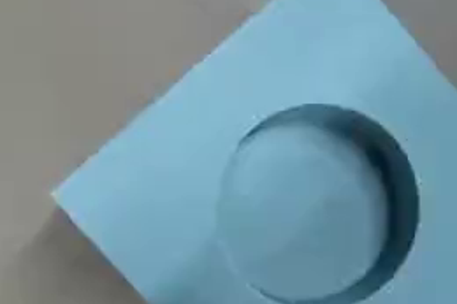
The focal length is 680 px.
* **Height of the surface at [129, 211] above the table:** 3.3 in
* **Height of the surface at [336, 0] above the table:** 3.2 in
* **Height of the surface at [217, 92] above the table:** 3.2 in
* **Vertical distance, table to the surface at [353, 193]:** 2.7 in
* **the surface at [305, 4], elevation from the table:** 3.2 in
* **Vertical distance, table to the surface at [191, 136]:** 3.2 in
